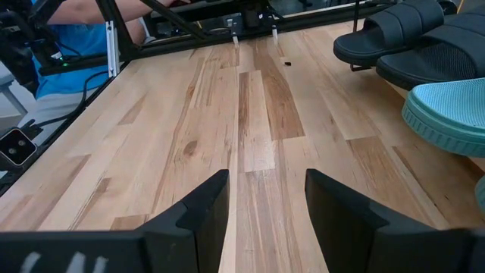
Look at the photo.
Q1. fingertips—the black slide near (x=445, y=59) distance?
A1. From the fingertips, the distance to the black slide near (x=445, y=59) comes to 0.269 m.

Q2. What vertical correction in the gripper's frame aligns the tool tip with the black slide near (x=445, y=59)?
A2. In the gripper's own frame, the vertical correction needed to align with the black slide near (x=445, y=59) is 0.042 m up.

